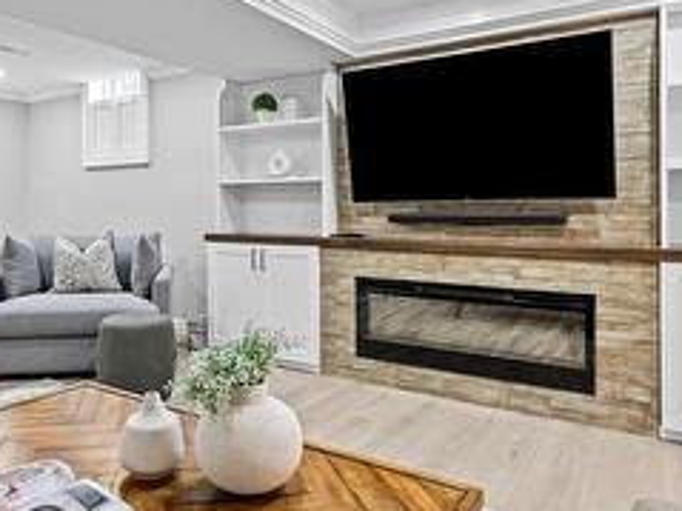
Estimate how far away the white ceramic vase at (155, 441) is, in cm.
145.7
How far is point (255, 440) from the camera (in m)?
1.353
